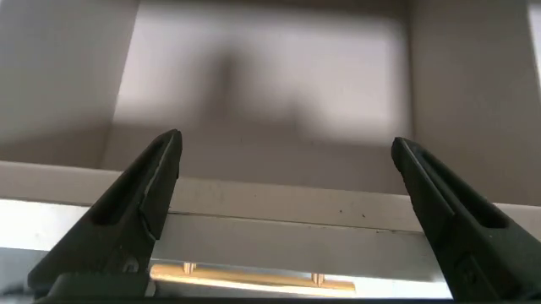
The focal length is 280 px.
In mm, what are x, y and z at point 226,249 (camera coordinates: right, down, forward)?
(-16, 38, 107)

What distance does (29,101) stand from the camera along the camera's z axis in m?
0.181

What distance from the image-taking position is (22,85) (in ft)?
0.580

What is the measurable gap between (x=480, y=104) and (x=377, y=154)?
0.093 meters

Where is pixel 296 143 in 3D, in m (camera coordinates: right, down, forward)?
(0.026, -0.007, 0.267)

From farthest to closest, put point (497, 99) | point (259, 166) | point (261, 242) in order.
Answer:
point (259, 166) → point (497, 99) → point (261, 242)

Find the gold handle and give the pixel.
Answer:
[254,277]

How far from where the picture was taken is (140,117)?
0.866ft

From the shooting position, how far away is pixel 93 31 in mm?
229

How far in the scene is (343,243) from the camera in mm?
107

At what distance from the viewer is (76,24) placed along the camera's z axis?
21.2 cm

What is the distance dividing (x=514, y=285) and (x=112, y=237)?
0.317 feet

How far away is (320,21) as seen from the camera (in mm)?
289

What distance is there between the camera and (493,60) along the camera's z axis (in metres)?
0.186

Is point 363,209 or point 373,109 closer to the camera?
point 363,209

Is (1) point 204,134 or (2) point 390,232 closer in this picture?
(2) point 390,232

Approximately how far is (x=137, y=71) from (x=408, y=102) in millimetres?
273

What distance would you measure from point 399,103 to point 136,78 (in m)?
0.263
